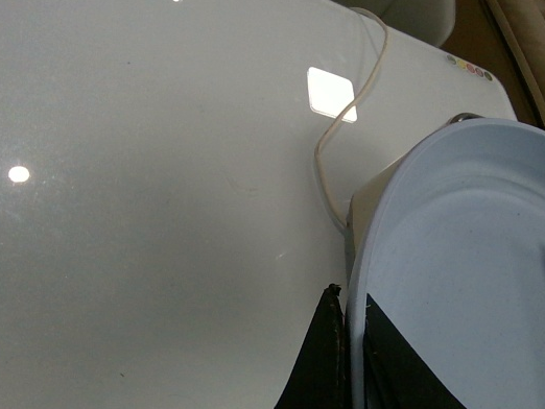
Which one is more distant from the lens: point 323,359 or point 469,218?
Point 469,218.
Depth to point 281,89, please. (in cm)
54.8 cm.
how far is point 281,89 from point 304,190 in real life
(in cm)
15.2 cm.
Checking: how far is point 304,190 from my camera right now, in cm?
48.6 cm.
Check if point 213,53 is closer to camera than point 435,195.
No.
